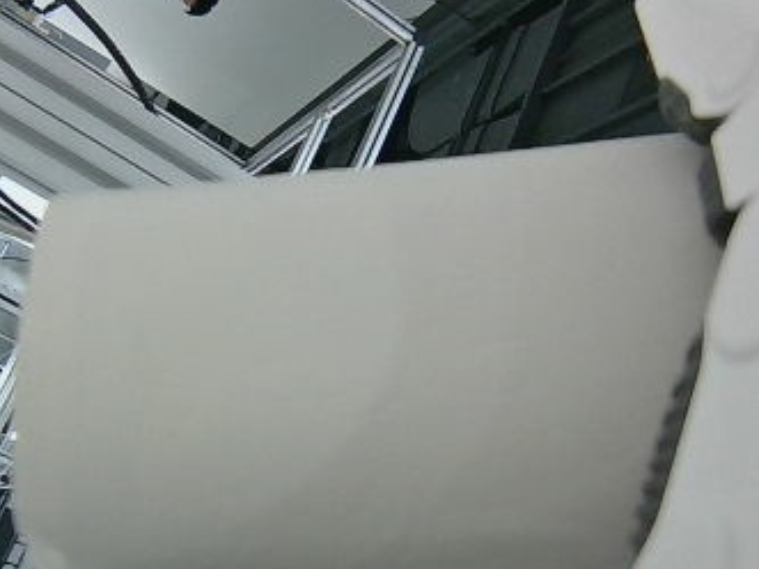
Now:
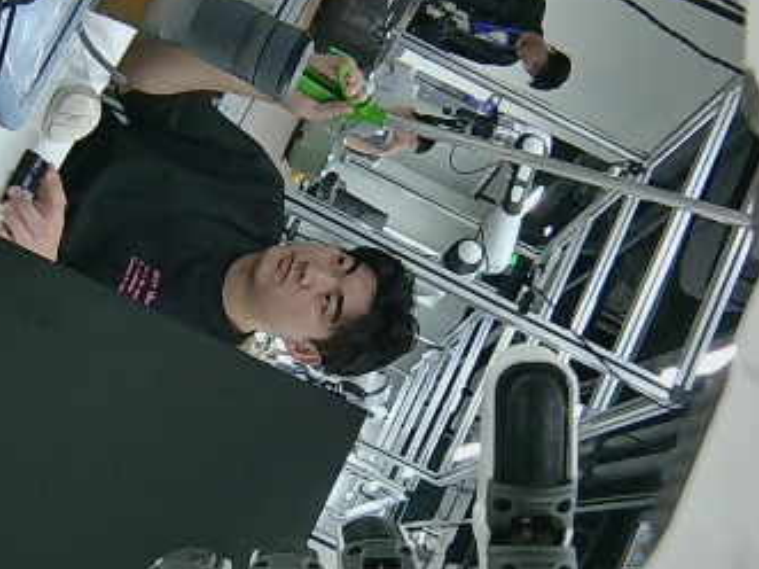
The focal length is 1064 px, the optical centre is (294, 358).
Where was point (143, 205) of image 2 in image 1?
out of view
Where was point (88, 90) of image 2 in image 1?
out of view
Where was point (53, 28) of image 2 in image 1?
out of view
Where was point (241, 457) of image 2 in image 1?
out of view
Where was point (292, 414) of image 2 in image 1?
out of view
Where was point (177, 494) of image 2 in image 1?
out of view
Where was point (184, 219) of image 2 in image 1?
out of view
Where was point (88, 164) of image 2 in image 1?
out of view
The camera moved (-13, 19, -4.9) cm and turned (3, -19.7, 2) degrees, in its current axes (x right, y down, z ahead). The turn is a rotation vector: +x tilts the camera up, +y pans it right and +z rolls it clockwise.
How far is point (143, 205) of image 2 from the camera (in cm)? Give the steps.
In image 1: out of view, so can't triangulate
Estimated depth ≈ 156.2 cm
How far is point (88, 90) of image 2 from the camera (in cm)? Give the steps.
In image 1: out of view, so can't triangulate
Estimated depth ≈ 115.2 cm
